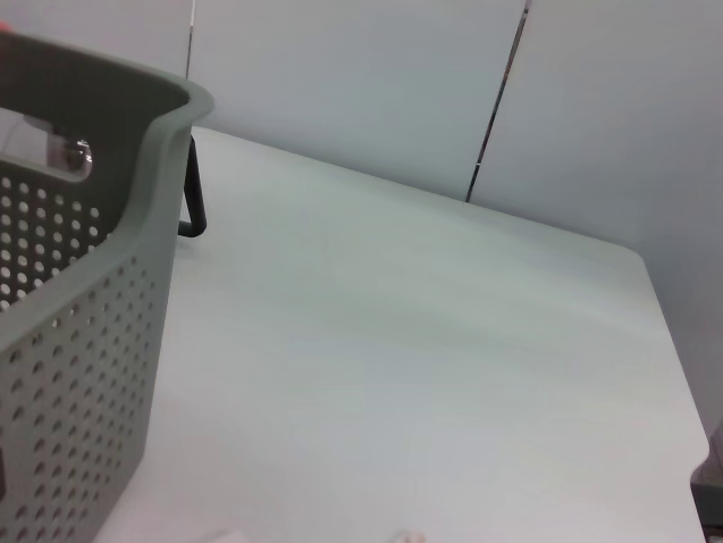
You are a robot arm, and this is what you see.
Which one is closer to the lens, point (641, 59) or point (84, 160), in this image?
point (84, 160)
How far does the camera sit from point (261, 511)?
345 millimetres
From the camera, how far is point (633, 251)?
839 millimetres
Give me the range from the camera to point (401, 190).
838 millimetres
Checking: how far is point (259, 120) from my camera right now?
886 millimetres
What's the camera depth reading for point (92, 33)?
887 millimetres
What's the length of the vector from point (401, 190) to point (641, 59)?
299 millimetres
